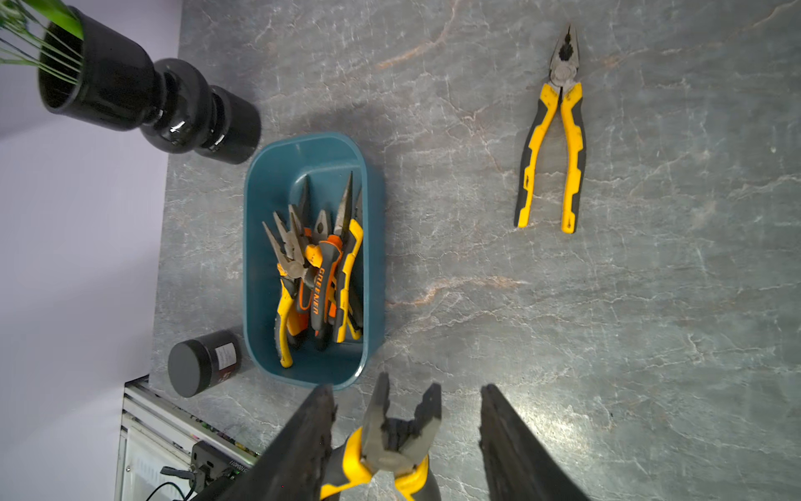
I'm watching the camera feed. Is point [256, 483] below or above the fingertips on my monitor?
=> Below.
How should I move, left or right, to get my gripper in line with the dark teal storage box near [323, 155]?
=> Left.
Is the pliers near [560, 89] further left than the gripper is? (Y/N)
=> N.
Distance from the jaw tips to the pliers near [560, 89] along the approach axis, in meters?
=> About 0.226 meters.
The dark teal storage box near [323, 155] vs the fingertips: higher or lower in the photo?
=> Higher.
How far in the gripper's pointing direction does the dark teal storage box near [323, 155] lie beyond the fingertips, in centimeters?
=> About 28.3 centimeters.
